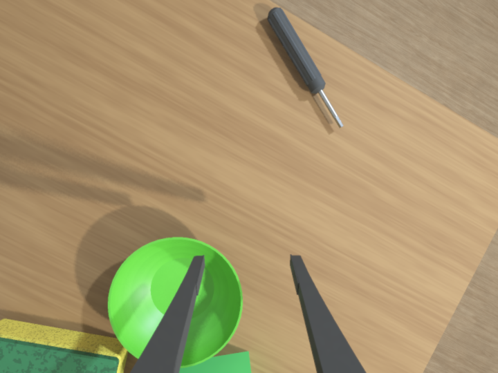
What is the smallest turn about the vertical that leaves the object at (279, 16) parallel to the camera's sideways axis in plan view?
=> about 58 degrees
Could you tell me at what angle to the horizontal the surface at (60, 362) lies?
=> about 0 degrees
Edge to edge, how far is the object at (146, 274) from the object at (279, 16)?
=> about 14.3 cm
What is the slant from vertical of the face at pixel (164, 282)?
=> about 90 degrees
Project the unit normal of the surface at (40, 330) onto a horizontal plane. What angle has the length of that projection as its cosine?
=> about 0 degrees
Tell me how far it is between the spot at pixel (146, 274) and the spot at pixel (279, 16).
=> about 23.5 cm
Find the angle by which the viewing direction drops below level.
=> about 85 degrees
